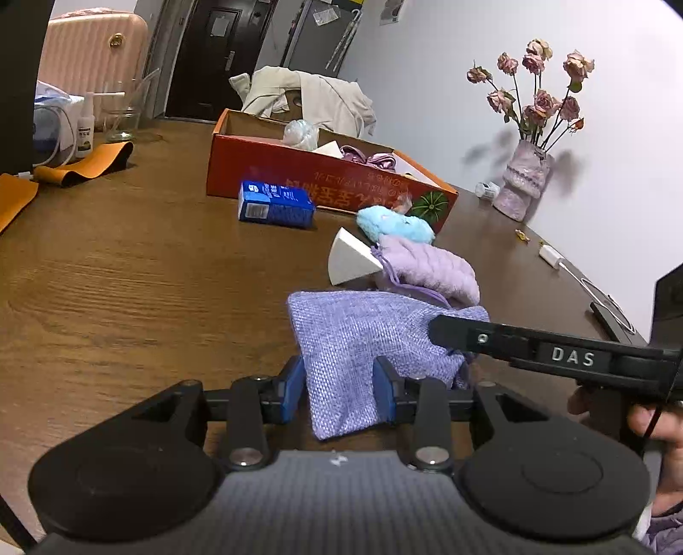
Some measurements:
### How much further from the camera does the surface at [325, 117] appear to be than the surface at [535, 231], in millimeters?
284 mm farther.

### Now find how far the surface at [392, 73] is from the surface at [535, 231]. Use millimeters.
Estimated: 1509 mm.

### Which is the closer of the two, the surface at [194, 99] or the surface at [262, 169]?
The surface at [262, 169], I think.

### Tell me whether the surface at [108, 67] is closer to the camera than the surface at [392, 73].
yes

